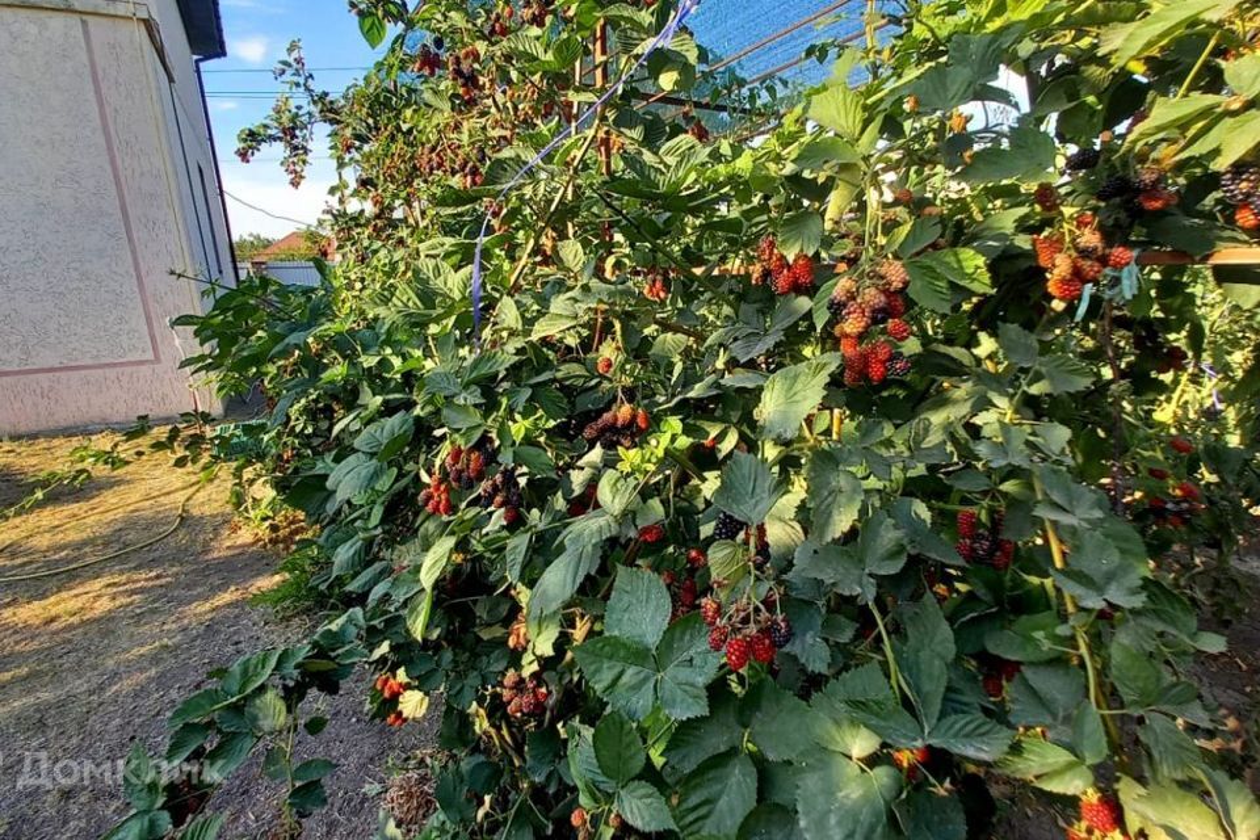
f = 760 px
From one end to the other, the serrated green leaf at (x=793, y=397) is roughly 88 millimeters.
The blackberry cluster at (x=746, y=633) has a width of 72 millimeters.
